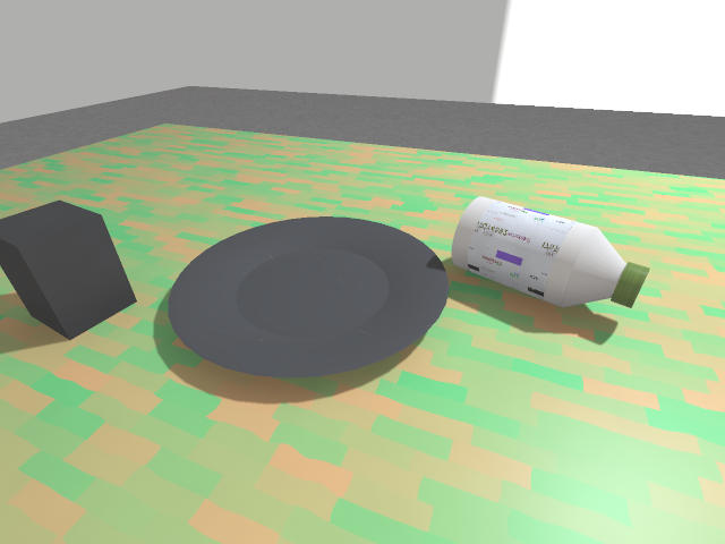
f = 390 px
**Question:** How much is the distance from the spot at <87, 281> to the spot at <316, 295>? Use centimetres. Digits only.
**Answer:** 16.3

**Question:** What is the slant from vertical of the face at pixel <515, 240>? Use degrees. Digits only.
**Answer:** 37

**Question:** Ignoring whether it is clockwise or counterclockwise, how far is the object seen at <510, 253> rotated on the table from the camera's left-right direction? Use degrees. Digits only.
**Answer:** 41

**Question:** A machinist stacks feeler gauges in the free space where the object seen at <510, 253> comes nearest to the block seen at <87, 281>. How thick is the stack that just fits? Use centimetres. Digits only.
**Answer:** 25.8

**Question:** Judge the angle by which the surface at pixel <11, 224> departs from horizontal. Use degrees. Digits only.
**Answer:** 0

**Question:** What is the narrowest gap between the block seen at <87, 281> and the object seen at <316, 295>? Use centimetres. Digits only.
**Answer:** 3.3

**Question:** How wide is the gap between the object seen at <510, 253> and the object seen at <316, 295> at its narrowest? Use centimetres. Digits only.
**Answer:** 0.9

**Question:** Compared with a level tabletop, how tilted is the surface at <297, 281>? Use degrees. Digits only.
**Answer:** 0

